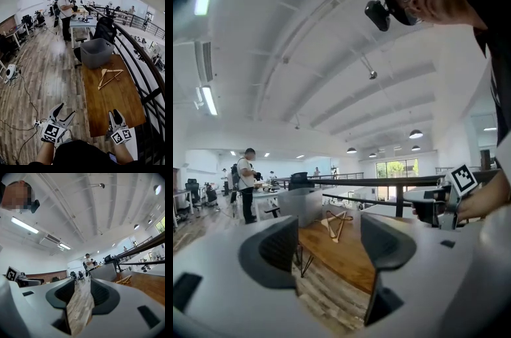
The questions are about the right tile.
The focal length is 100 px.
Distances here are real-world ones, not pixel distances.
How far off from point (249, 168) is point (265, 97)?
2028 millimetres

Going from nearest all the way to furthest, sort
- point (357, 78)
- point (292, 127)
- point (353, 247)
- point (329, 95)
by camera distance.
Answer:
1. point (353, 247)
2. point (357, 78)
3. point (329, 95)
4. point (292, 127)

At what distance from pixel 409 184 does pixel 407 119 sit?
196.98 inches

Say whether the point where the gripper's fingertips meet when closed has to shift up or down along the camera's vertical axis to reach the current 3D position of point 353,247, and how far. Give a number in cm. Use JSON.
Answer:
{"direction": "down", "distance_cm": 33.1}

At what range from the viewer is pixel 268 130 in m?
3.28

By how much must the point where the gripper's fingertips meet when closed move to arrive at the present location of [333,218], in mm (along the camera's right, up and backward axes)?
(-53, -346, -633)

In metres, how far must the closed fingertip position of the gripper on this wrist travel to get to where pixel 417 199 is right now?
0.20

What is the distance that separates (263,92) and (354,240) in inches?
135.72

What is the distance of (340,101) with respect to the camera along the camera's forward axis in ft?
10.98

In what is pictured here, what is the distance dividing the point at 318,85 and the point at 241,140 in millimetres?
3317

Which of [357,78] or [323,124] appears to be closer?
[357,78]

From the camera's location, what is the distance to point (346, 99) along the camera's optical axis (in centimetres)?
328.1

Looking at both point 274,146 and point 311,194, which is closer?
point 311,194

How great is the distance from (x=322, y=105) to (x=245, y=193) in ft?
12.30

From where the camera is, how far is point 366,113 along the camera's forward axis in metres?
4.12

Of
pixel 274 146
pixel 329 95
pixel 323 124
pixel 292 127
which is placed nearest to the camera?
pixel 329 95

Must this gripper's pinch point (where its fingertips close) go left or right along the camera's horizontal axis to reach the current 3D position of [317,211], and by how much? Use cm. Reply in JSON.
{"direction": "left", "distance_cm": 19.0}

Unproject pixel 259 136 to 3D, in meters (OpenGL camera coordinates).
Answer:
(-3.218, 1.301, -3.016)

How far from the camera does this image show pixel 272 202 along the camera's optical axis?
10.734 feet

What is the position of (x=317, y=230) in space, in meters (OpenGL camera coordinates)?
(-0.151, -0.402, -0.571)

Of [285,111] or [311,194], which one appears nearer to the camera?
[311,194]

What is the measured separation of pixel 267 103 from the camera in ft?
7.68

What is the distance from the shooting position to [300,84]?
210.0cm

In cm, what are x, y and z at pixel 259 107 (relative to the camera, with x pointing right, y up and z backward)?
(-257.1, 196.8, -220.9)

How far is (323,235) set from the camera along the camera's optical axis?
0.52 metres

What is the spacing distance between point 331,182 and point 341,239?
0.87m

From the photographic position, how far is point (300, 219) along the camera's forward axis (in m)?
0.59
